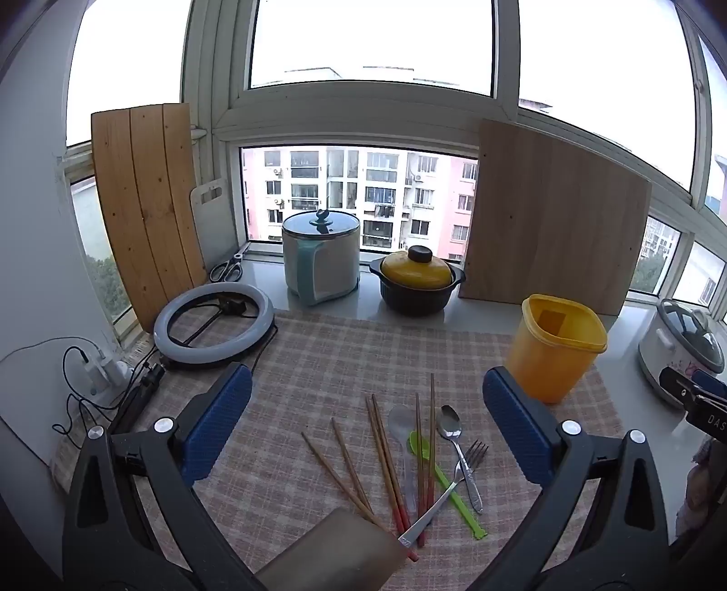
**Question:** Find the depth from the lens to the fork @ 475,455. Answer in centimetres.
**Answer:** 29.9 centimetres from the camera.

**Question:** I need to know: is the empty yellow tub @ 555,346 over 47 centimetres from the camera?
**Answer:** no

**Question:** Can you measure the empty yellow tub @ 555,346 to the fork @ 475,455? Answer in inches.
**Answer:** 6.9 inches or so.

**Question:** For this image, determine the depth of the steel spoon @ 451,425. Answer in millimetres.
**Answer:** 344 millimetres.

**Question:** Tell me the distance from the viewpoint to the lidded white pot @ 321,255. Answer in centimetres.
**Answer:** Maybe 51.8 centimetres.

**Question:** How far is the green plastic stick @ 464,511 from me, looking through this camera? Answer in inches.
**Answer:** Approximately 9.1 inches.

